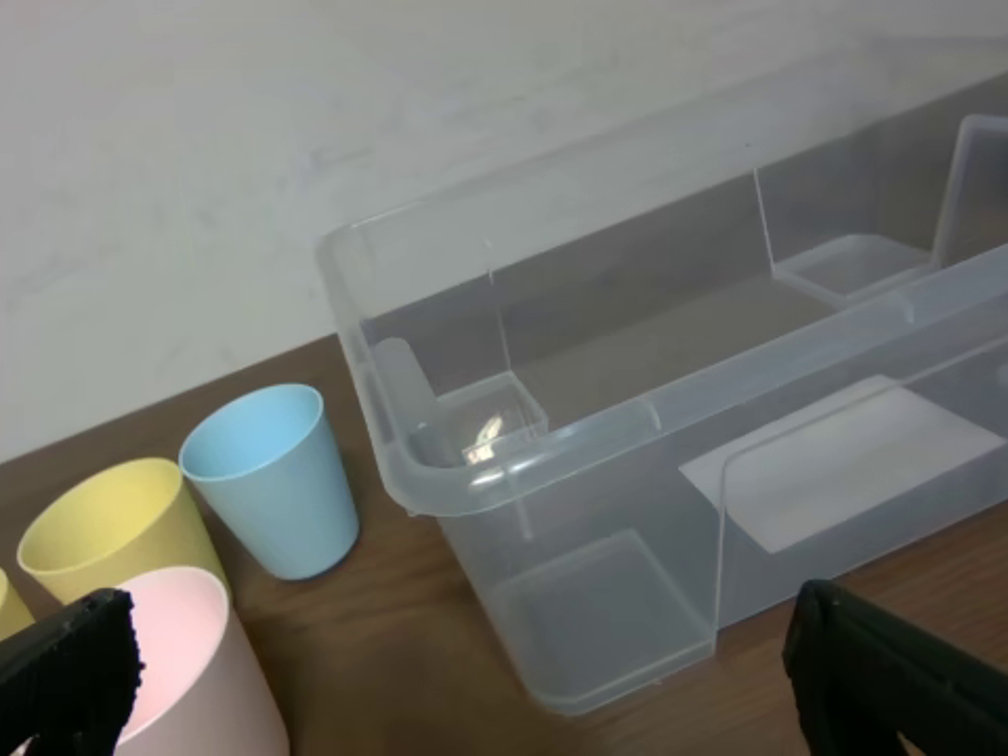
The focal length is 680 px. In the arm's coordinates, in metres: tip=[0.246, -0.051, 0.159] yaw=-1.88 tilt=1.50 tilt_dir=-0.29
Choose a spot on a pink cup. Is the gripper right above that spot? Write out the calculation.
Pink cup: at (206, 712)
Spot straight below the gripper: below the picture
Offset right in the picture ≈ -0.107 m
Offset up in the picture ≈ 0.070 m
Picture right, in the arm's axes = (cos(yaw), sin(yaw)) = (cos(-1.88), sin(-1.88)) = (-0.304, -0.953)
Picture up, in the arm's axes = (-sin(yaw), cos(yaw)) = (0.953, -0.304)
Move = offset right · picture right + offset up · picture up = -0.107 · (-0.304, -0.953) + 0.070 · (0.953, -0.304) = (0.099, 0.081) m
Target = tip + move = (0.246, -0.051) + (0.099, 0.081) = (0.345, 0.030) m
Length of the move = √(0.099² + 0.081²) = 0.128 m
Lined up (within 0.02 m)? 0.128 ≥ 0.02, so no
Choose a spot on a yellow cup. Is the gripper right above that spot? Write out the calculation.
Yellow cup: at (129, 496)
Spot straight below the gripper: below the picture
Offset right in the picture ≈ -0.195 m
Offset up in the picture ≈ 0.203 m
Picture right, in the arm's axes = (cos(yaw), sin(yaw)) = (cos(-1.88), sin(-1.88)) = (-0.304, -0.953)
Picture up, in the arm's axes = (-sin(yaw), cos(yaw)) = (0.953, -0.304)
Move = offset right · picture right + offset up · picture up = -0.195 · (-0.304, -0.953) + 0.203 · (0.953, -0.304) = (0.253, 0.124) m
Target = tip + move = (0.246, -0.051) + (0.253, 0.124) = (0.499, 0.073) m
Length of the move = √(0.253² + 0.124²) = 0.282 m
Lined up (within 0.02 m)? 0.282 ≥ 0.02, so no
